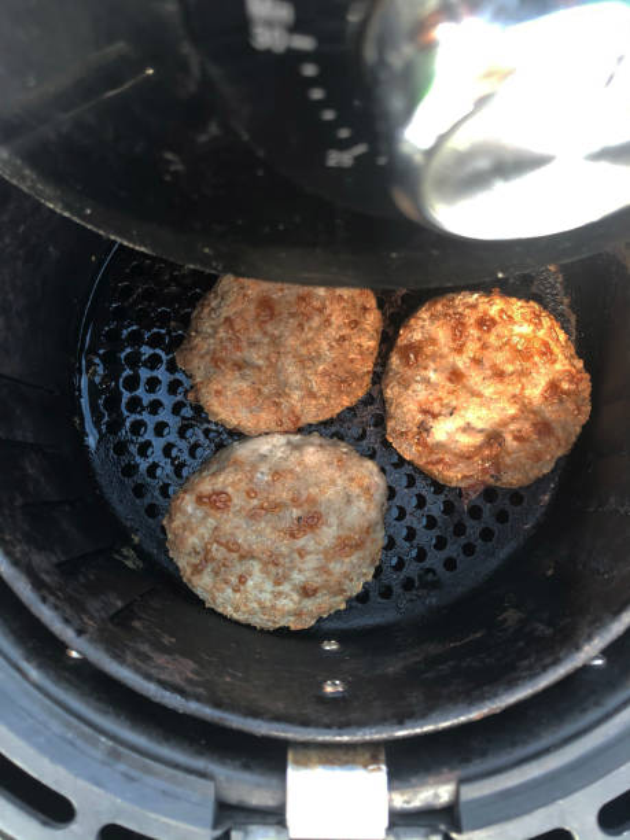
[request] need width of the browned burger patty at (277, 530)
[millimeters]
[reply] 85 millimeters
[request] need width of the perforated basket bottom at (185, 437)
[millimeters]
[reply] 198 millimeters
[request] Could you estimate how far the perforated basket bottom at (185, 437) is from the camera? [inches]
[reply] 17.0 inches
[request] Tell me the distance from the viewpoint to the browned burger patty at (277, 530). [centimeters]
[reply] 39.8 centimeters
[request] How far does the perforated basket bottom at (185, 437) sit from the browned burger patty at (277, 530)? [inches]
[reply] 2.5 inches
